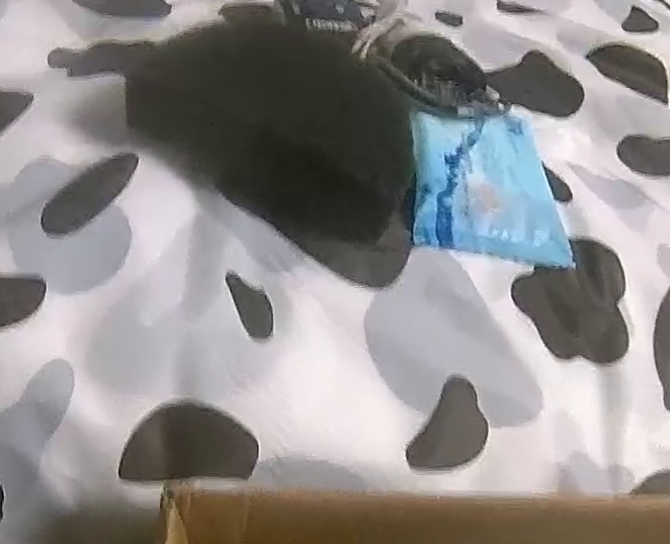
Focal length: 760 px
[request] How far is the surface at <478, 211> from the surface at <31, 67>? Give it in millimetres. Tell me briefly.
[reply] The surface at <478, 211> and the surface at <31, 67> are 237 millimeters apart.
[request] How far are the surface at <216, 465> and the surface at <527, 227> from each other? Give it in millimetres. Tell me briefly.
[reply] From the surface at <216, 465> to the surface at <527, 227> it is 185 millimeters.
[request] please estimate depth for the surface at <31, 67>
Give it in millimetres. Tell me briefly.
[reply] The distance between the lens and the surface at <31, 67> is 361 millimeters.
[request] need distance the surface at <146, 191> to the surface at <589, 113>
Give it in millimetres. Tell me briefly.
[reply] The distance of the surface at <146, 191> from the surface at <589, 113> is about 297 millimeters.
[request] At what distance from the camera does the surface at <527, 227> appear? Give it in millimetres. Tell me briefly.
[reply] The camera is separated from the surface at <527, 227> by 352 millimeters.
